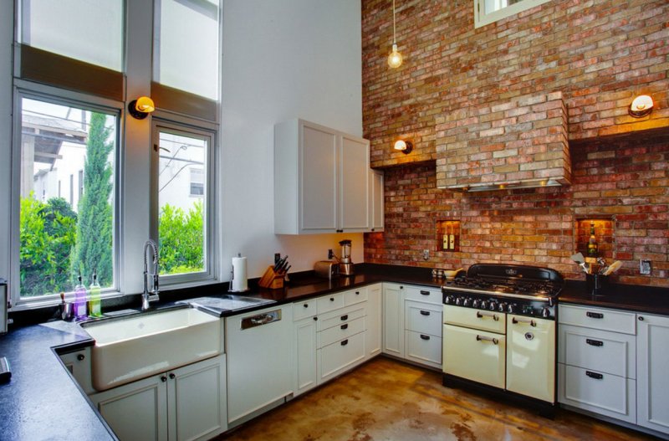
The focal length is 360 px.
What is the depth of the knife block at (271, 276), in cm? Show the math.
Edges: (259, 279), (285, 279)
Physical size ~ 24.3 cm
Size in the image = 285 - 259 = 26 px
Depth = focal length * physical size / size in the image = 360 * 24.3 / 26 = 336.5 cm
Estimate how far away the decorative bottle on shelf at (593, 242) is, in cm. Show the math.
Edges: (592, 222), (592, 257)
Physical size ~ 31.4 cm
Size in the image = 257 - 222 = 35 px
Depth = focal length * physical size / size in the image = 360 * 31.4 / 35 = 323.0 cm
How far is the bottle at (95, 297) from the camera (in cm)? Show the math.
Edges: (94, 272), (95, 317)
Physical size ~ 30.2 cm
Size in the image = sqrt((95 - 94)**2 + (317 - 272)**2) = 45 px
Depth = focal length * physical size / size in the image = 360 * 30.2 / 45 = 241.6 cm
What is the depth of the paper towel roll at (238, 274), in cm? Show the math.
Edges: (239, 255), (238, 292)
Physical size ~ 32.6 cm
Size in the image = sqrt((239 - 238)**2 + (292 - 255)**2) = 37 px
Depth = focal length * physical size / size in the image = 360 * 32.6 / 37 = 317.2 cm
